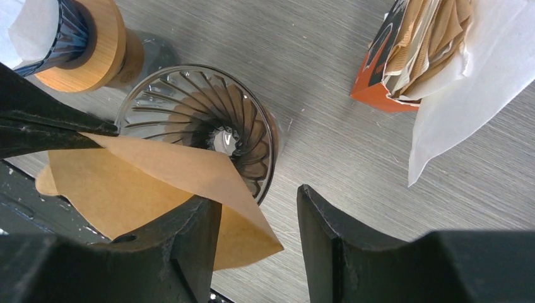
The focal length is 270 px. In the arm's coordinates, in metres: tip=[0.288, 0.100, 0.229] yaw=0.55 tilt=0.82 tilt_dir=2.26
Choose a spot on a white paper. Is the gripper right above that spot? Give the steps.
White paper: pixel (457, 110)
Where the gripper would land: (263, 182)
Gap right in the image: about 0.117 m
Gap up in the image: about 0.045 m
Image right, in the arm's axes = (cos(yaw), sin(yaw)) = (cos(0.55), sin(0.55)) = (0.853, 0.523)
Image up, in the arm's axes = (-sin(yaw), cos(yaw)) = (-0.523, 0.853)
Move = gap right * image right + gap up * image up = 0.117 * (0.853, 0.523) + 0.045 * (-0.523, 0.853) = (0.076, 0.100) m
Target = tip + move = (0.288, 0.100) + (0.076, 0.100) = (0.364, 0.200) m
Distance to move = sqrt(0.076^2 + 0.100^2) = 0.126 m
Lined up (within 0.02 m)? 0.126 >= 0.02, so no
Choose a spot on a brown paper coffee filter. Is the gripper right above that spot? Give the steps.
Brown paper coffee filter: pixel (125, 182)
Where the gripper would land: (263, 182)
Gap right in the image: about -0.077 m
Gap up in the image: about 0.001 m
Image right, in the arm's axes = (cos(yaw), sin(yaw)) = (cos(0.55), sin(0.55)) = (0.853, 0.523)
Image up, in the arm's axes = (-sin(yaw), cos(yaw)) = (-0.523, 0.853)
Move = gap right * image right + gap up * image up = -0.077 * (0.853, 0.523) + 0.001 * (-0.523, 0.853) = (-0.066, -0.039) m
Target = tip + move = (0.288, 0.100) + (-0.066, -0.039) = (0.222, 0.061) m
Distance to move = sqrt((-0.066)^2 + (-0.039)^2) = 0.077 m
Lined up (within 0.02 m)? 0.077 >= 0.02, so no
